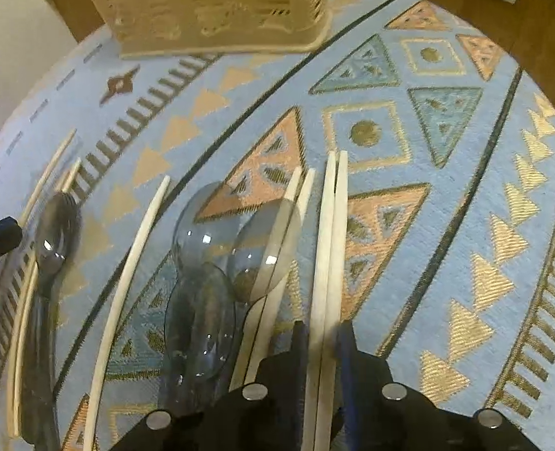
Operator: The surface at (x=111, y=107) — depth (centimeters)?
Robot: ~20.7 centimeters
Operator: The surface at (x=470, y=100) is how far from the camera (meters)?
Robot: ~0.166 meters
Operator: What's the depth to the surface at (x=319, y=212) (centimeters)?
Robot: ~14.9 centimeters
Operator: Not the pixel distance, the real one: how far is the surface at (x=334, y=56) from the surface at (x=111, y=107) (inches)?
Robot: ~6.7 inches
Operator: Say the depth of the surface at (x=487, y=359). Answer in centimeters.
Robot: ~11.0 centimeters
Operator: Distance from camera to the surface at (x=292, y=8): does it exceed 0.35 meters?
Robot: no
